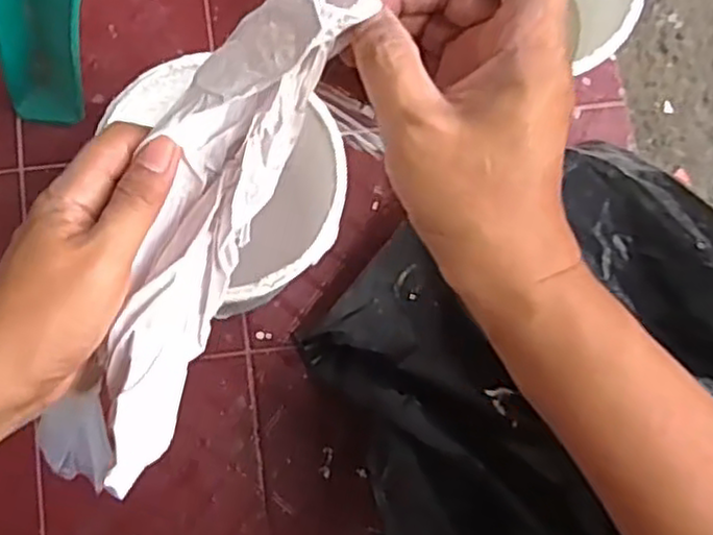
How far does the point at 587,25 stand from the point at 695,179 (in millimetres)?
259

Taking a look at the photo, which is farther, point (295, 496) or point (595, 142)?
point (595, 142)

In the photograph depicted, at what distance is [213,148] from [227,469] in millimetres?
431

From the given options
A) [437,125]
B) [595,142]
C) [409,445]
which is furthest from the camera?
[595,142]

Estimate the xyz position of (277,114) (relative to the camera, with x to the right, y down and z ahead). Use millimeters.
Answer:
(-34, -64, 300)

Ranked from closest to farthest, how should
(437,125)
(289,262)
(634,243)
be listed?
1. (437,125)
2. (289,262)
3. (634,243)

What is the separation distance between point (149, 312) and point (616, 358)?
178 millimetres

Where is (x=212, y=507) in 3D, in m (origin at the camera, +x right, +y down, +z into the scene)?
(-0.134, 0.218, 0.663)

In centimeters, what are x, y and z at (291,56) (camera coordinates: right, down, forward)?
(-2.5, -7.8, 26.7)

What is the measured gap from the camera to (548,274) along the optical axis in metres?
0.285

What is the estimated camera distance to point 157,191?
0.994 feet

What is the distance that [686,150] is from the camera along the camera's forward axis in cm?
83.9

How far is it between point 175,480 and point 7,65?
40.1cm

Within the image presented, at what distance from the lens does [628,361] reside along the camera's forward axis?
285 millimetres

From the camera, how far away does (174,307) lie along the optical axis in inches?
12.05

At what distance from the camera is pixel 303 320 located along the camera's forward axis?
69.9 centimetres

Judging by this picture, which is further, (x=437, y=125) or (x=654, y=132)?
(x=654, y=132)

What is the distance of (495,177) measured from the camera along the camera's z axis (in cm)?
27.4

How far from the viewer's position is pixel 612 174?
0.671 m

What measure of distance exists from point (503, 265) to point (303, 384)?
437mm

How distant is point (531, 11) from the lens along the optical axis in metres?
0.276

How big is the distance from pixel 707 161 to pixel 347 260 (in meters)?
0.403

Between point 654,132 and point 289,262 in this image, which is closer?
point 289,262
